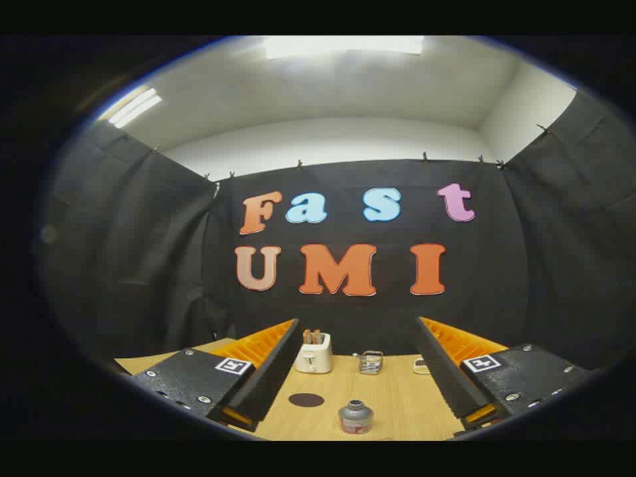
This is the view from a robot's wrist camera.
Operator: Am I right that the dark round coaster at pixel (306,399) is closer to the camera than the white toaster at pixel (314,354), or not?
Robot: Yes.
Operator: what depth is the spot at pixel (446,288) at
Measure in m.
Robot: 0.832 m.
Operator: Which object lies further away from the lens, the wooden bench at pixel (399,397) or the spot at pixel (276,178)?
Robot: The spot at pixel (276,178).
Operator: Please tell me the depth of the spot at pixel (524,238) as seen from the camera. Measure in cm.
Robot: 75.1 cm.
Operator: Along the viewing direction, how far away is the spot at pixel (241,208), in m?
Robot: 1.233 m.
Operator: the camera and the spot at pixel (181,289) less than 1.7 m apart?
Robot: Yes.
